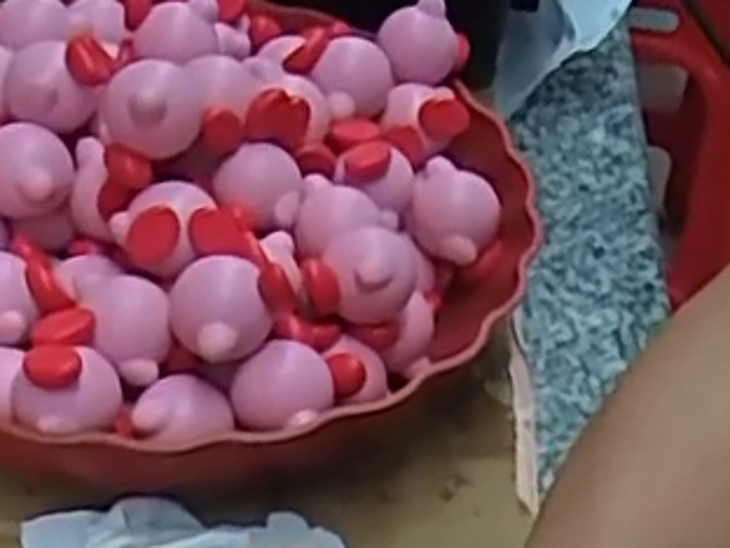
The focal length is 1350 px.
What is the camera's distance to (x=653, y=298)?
50.5 cm

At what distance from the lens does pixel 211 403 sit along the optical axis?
14.78 inches

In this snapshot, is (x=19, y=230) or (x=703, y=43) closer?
(x=19, y=230)

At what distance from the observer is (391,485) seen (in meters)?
0.409

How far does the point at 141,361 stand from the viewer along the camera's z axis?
37.5 cm

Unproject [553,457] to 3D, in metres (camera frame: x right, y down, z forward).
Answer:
(0.060, 0.059, 0.435)

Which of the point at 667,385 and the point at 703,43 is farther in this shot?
the point at 703,43

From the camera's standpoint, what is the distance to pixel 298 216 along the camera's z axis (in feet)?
1.392

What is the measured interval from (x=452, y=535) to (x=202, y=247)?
0.369 ft

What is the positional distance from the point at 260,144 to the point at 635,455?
0.153m

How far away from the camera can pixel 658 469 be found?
0.343 meters

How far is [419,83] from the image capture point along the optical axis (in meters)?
0.490

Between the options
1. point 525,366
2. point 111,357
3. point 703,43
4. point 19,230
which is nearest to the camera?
point 111,357

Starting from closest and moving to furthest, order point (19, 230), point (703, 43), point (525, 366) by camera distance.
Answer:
point (19, 230)
point (525, 366)
point (703, 43)

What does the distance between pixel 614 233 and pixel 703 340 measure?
0.461ft

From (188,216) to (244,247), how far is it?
21 millimetres

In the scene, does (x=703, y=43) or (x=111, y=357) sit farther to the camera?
(x=703, y=43)

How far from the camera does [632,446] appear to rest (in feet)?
1.178

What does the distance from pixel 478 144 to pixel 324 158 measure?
6.5cm

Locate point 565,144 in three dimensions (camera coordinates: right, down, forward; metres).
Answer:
(0.086, -0.056, 0.589)

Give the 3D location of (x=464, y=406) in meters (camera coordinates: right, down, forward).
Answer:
(0.032, 0.043, 0.442)

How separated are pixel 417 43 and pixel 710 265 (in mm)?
1044

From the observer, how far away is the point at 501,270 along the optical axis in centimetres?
45.4
